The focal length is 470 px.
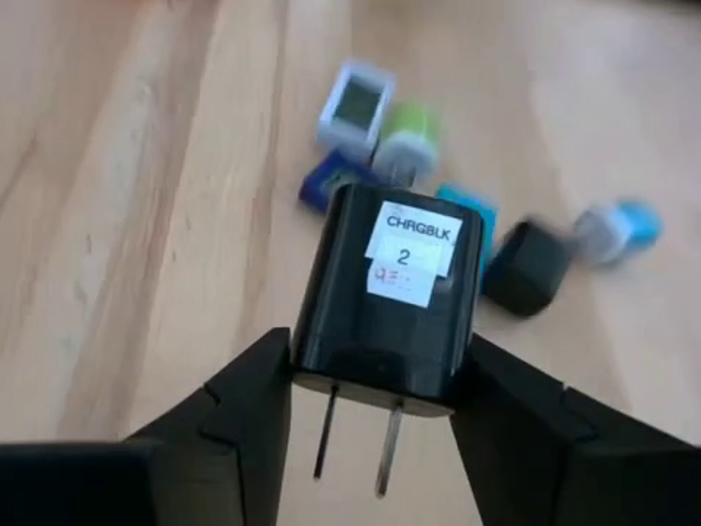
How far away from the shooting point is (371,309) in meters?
0.09

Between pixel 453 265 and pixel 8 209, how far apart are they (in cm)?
19.3

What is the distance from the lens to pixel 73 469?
3.4 centimetres

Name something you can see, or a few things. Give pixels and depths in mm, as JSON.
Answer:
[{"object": "black charger", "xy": [393, 292], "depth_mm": 86}]

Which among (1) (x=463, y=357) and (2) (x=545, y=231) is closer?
(1) (x=463, y=357)

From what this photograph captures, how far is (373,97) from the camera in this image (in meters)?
0.27

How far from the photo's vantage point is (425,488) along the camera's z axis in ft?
0.61

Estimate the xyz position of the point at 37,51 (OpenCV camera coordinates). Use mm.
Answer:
(-163, -110, 235)

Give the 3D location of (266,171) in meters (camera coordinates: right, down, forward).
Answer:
(-0.044, -0.047, 0.243)

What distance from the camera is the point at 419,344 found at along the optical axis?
0.275 ft

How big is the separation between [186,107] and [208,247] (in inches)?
3.47

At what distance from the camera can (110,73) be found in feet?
0.80

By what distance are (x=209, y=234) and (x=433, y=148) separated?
0.12m

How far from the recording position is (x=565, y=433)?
0.06 metres

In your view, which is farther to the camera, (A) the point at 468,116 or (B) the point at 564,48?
(B) the point at 564,48

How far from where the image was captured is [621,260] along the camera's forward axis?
0.966 ft

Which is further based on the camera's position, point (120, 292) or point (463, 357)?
point (120, 292)

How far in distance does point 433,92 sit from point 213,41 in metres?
0.14
